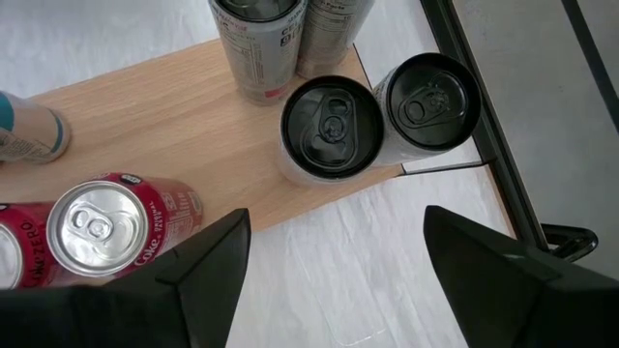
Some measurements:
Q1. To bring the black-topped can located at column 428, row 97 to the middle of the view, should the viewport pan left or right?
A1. right

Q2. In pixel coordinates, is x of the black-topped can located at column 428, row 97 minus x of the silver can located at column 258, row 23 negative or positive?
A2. positive

